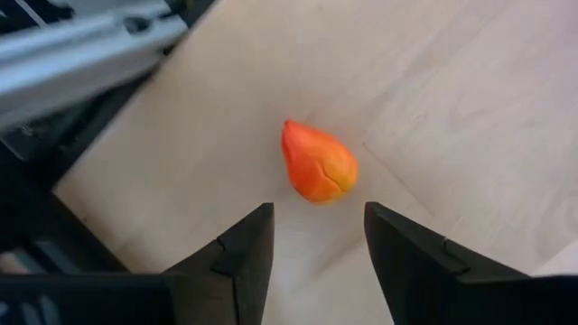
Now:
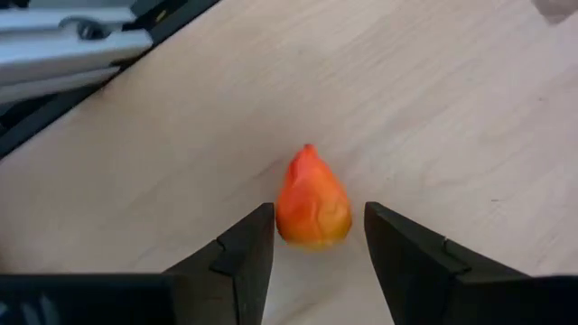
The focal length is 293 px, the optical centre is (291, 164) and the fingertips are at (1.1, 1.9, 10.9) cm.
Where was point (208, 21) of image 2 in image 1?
out of view
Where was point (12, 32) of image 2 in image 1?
[75, 39]
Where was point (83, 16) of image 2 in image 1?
[129, 13]
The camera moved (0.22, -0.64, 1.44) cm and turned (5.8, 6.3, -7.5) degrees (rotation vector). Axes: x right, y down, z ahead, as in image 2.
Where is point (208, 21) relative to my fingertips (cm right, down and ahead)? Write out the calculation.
In image 1: out of view, so can't triangulate
Estimated depth ≈ 11.7 cm
Right of the camera = (x - centre x) * depth / focal length = (208 - 291) * 11.7 / 293 = -3.3 cm
Down from the camera = (y - centre y) * depth / focal length = (21 - 164) * 11.7 / 293 = -5.7 cm
Offset = (right, down, depth) - fingertips = (-3.3, -5.7, 11.7) - (1.1, 1.9, 10.9) = (-4.4, -7.6, 0.8) cm
Would closing now pinch that exact spot? no
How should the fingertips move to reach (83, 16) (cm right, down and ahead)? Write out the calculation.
In image 1: (129, 13)
Lens distortion: small
Without the rotation = (129, 13) rotated by (-5.8, -6.3, 7.5) degrees = (114, 19)
Shift in x = 114 - 83 = 31 px
Pixels from centre = 114 - 291 = -177 px
Depth = (focal length * move right - pixels from centre * move ahead) / shift = (293 * 0.22 - (-177) * 1.44) / 31 = (64.46 - (-254.88)) / 31 = 319.34 / 31 = 10.3 cm
Right of the camera = (x - centre x) * depth / focal length = (83 - 291) * 10.3 / 293 = -7.3 cm
Down from the camera = (y - centre y) * depth / focal length = (16 - 164) * 10.3 / 293 = -5.2 cm
Offset = (right, down, depth) - fingertips = (-7.3, -5.2, 10.3) - (1.1, 1.9, 10.9) = (-8.4, -7.1, -0.6) cm
Would closing now pinch that exact spot? no
